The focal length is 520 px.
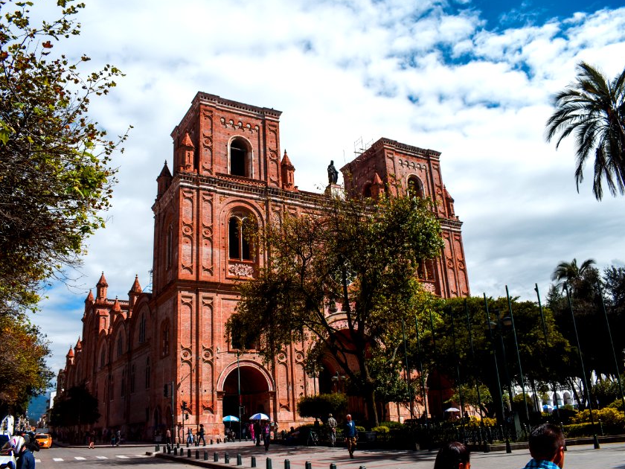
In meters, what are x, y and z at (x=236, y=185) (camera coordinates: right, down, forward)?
(-5.52, -3.56, 38.07)

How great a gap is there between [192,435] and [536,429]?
29.5m

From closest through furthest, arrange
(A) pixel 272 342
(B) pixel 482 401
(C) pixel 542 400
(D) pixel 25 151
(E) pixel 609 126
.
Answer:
(D) pixel 25 151 → (E) pixel 609 126 → (A) pixel 272 342 → (B) pixel 482 401 → (C) pixel 542 400

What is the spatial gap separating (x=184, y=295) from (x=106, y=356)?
26827 millimetres

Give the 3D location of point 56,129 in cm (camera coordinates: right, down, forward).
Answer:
(-535, -218, 1079)

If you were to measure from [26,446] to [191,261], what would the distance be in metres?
25.9

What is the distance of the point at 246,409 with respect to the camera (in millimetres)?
36569

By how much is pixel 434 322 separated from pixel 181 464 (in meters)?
13.5

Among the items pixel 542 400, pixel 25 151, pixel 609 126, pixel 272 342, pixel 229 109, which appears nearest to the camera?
pixel 25 151

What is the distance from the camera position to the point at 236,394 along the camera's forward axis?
3612 cm

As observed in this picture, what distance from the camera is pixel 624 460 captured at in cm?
1243

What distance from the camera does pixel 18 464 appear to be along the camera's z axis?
8.71m

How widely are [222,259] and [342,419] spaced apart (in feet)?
43.5

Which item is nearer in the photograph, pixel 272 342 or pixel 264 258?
pixel 272 342

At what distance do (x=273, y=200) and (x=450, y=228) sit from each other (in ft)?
59.4

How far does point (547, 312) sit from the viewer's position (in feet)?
108

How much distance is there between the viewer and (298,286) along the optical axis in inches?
909

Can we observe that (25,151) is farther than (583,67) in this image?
No

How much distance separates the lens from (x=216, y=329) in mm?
33912

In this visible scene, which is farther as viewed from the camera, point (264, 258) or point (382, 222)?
point (264, 258)

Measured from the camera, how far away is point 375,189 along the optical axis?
1794 inches

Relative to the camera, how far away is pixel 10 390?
129ft

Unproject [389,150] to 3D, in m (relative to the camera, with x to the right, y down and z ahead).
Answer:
(6.99, -7.61, 47.73)
